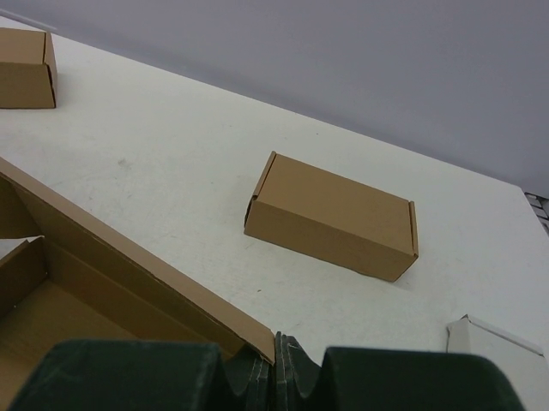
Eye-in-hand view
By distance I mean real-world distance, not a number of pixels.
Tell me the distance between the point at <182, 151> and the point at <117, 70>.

24.0 centimetres

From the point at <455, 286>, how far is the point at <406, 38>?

37.3 centimetres

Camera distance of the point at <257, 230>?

36.5 centimetres

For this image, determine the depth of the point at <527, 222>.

52.1 centimetres

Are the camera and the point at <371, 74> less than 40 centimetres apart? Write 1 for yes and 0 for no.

0

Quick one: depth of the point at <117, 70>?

56.4 centimetres

